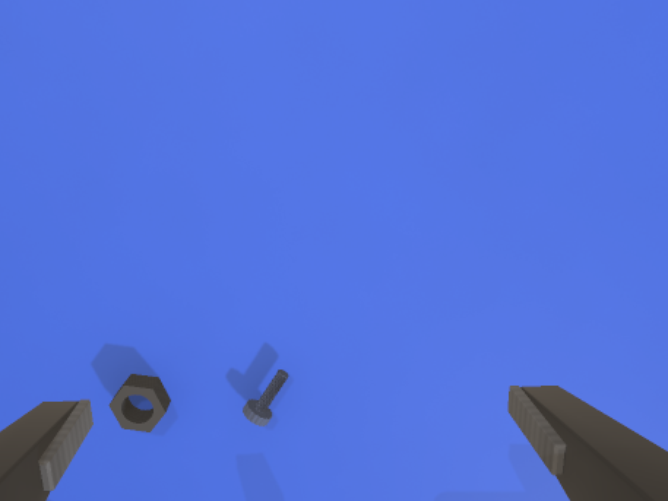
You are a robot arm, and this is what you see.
The picture puts the bolt at 262,405 at a depth of 19.6 centimetres.
The picture puts the nut at 132,412 at a depth of 19.9 centimetres.
The picture puts the spot at pixel 446,319 at a depth of 19.7 centimetres.
The picture puts the spot at pixel 149,348 at a depth of 19.7 centimetres.
The picture puts the spot at pixel 597,373 at a depth of 20.4 centimetres.
The picture puts the spot at pixel 481,360 at a depth of 20.1 centimetres.
In this image, the depth of the spot at pixel 429,266 is roughly 19.2 centimetres.
From the viewpoint of this photo, the spot at pixel 372,342 is 19.9 centimetres away.
